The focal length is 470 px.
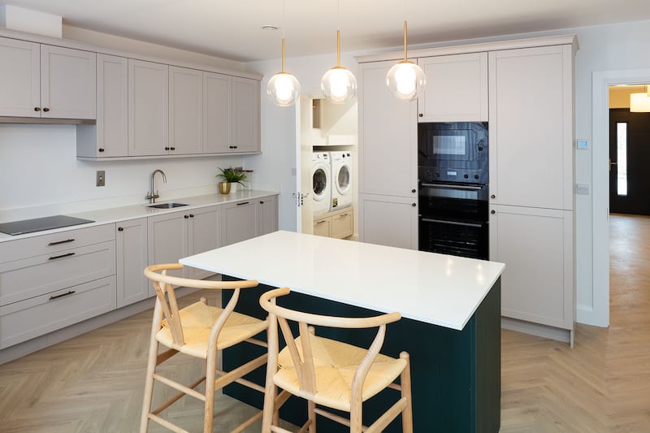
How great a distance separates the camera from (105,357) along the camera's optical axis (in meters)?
3.32

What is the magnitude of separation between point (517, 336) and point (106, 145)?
3701 mm

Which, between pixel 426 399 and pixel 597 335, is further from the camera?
pixel 597 335

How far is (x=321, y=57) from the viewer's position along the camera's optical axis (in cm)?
502

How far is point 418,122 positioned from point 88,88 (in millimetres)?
2716

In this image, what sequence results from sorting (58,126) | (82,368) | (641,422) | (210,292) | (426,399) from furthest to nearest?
(210,292), (58,126), (82,368), (641,422), (426,399)

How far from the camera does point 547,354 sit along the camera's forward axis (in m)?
3.37

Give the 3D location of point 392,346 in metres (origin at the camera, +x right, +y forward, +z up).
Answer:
(0.31, 2.12, -0.59)

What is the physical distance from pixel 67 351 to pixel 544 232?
367cm

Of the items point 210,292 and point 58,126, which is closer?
point 58,126

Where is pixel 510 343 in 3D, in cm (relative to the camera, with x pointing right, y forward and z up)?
(142, 357, -97)

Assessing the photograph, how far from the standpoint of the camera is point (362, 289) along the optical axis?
1.99 metres

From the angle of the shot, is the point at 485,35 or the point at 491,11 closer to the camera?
the point at 491,11

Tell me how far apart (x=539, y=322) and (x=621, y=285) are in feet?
6.29

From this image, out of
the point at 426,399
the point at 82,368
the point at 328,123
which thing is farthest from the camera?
the point at 328,123

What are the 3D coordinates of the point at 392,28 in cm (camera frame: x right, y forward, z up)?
(56, 394, 158)

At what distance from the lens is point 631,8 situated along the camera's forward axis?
3281 millimetres

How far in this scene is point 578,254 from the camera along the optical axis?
388 centimetres

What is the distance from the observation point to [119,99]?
3988mm

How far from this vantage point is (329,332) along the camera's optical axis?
7.48ft

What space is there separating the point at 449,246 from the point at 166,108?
9.50 ft

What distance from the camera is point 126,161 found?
4.44 metres

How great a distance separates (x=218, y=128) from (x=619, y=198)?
8.34 meters
